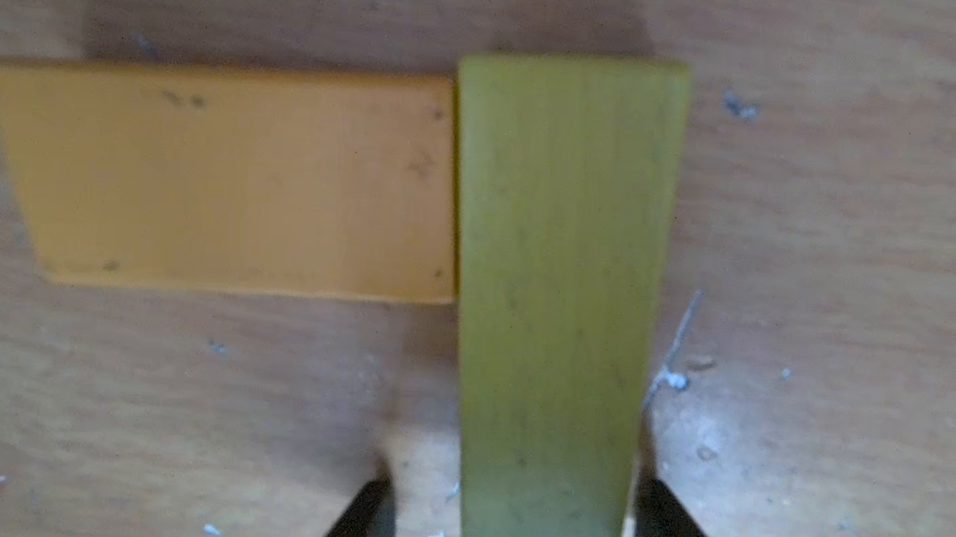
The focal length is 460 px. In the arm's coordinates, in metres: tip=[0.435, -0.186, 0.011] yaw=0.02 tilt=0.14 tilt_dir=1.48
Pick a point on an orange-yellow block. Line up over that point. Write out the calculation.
Orange-yellow block: at (178, 148)
Going straight down, the gripper lands at: (504, 505)
Gap right in the image ≈ -0.044 m
Gap up in the image ≈ 0.071 m
Image right, in the arm's axes = (cos(yaw), sin(yaw)) = (cos(0.02), sin(0.02)) = (1.000, 0.020)
Image up, in the arm's axes = (-sin(yaw), cos(yaw)) = (-0.020, 1.000)
Move = gap right × image right + gap up × image up = -0.044 × (1.000, 0.020) + 0.071 × (-0.020, 1.000) = (-0.045, 0.070) m
Goal = tip + move = (0.435, -0.186) + (-0.045, 0.070) = (0.390, -0.116) m
Distance to move = √((-0.045)² + 0.070²) = 0.083 m
Lined up to begin with (within 0.02 m)? 0.083 ≥ 0.02, so no
